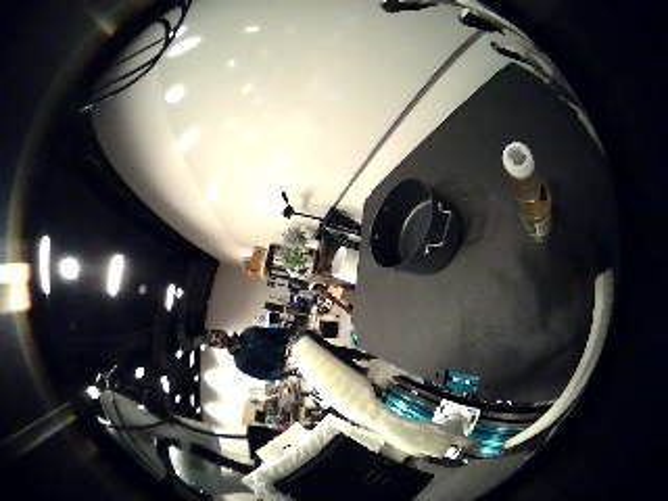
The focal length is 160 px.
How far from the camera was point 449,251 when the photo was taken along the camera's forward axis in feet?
1.157

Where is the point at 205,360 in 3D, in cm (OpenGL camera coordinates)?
(-465.6, -415.3, -403.8)

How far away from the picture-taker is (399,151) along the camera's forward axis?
2.239 feet

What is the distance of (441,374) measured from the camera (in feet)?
0.913

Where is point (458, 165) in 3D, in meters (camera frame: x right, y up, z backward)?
(0.395, 0.255, -0.390)

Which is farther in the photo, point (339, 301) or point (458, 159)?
point (339, 301)

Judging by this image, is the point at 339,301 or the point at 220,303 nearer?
the point at 339,301

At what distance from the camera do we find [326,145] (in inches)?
28.93

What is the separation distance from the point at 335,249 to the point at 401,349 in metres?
1.278

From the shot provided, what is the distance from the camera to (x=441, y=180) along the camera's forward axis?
45.8 centimetres

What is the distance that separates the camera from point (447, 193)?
42.8 cm

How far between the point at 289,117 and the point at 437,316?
3.125ft

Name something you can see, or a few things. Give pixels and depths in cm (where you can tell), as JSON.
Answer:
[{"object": "white wall", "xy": [272, 105], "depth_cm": 54.0}, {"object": "pot", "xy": [414, 220], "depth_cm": 55.7}, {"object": "bottle", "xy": [527, 193]}]

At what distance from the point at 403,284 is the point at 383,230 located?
210 mm

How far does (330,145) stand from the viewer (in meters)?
0.732

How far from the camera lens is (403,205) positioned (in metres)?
0.543

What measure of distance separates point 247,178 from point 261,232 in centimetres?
104.4

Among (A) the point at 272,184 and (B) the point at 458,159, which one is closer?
(B) the point at 458,159
